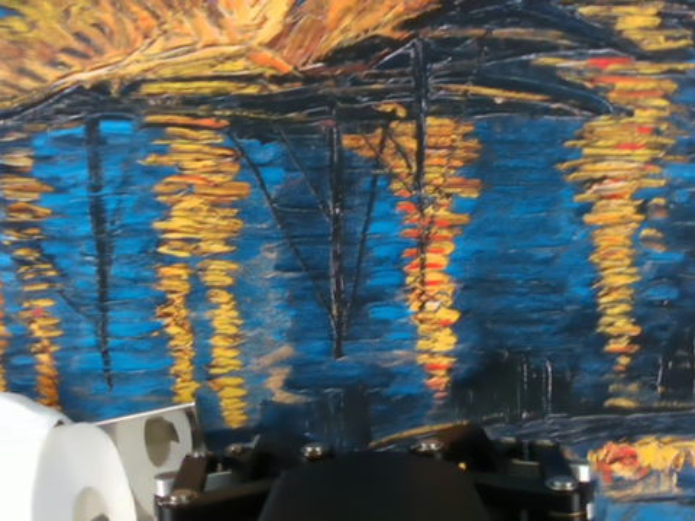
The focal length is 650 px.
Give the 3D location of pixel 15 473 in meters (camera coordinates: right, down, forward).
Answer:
(-0.167, 0.107, 0.336)

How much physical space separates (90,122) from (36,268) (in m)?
0.098

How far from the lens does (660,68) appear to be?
1.234 feet

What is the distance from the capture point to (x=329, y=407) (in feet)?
1.363

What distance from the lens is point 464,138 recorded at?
0.390 meters

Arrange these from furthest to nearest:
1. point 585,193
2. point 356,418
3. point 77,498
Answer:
point 356,418, point 585,193, point 77,498

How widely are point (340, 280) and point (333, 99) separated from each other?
0.110 meters

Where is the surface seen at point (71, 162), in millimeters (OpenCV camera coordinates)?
(-169, -60, 412)

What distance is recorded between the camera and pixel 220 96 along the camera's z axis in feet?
1.312

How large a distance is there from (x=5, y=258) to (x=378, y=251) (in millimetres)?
233

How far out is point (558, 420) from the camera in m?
0.405

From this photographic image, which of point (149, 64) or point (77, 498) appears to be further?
point (149, 64)

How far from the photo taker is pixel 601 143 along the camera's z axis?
0.383 m

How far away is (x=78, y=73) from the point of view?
0.406m

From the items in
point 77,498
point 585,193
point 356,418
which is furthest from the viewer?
point 356,418

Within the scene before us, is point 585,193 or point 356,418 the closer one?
point 585,193

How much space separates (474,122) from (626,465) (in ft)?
0.769

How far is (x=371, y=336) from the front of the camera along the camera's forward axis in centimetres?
40.8

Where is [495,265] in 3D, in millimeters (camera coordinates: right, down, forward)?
(91, 3, 397)

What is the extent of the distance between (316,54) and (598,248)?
20.5cm

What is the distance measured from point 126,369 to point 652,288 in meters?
0.332

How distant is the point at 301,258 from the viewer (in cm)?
40.7

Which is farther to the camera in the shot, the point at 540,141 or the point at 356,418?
the point at 356,418
